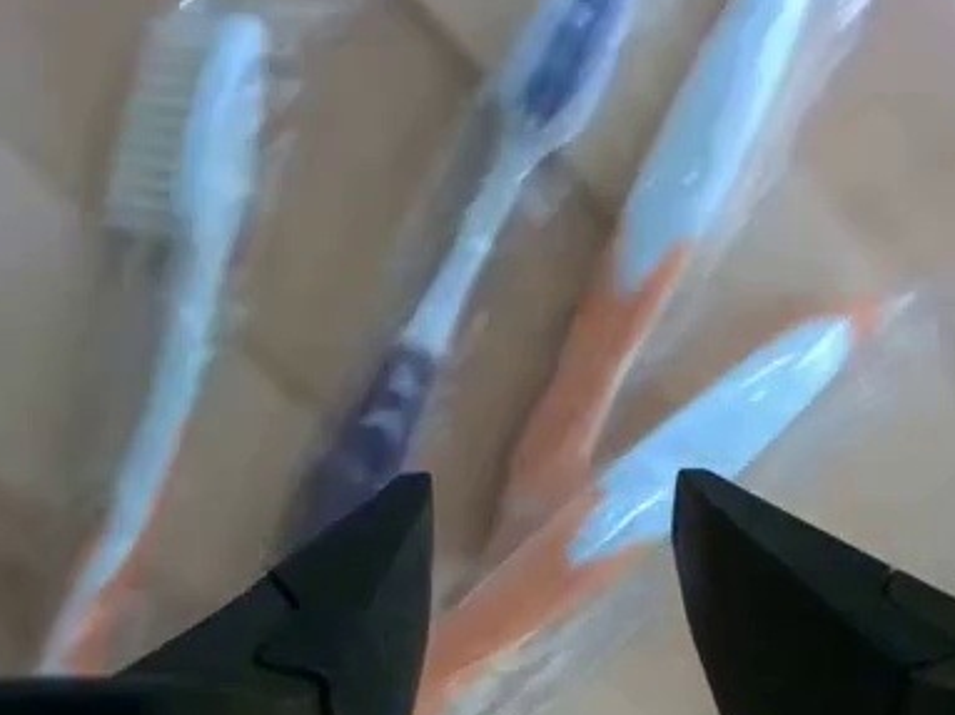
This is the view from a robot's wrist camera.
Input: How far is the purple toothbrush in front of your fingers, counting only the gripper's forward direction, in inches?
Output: 1.1 in
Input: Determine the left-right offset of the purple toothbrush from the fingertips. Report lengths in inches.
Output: 0.1 in to the left
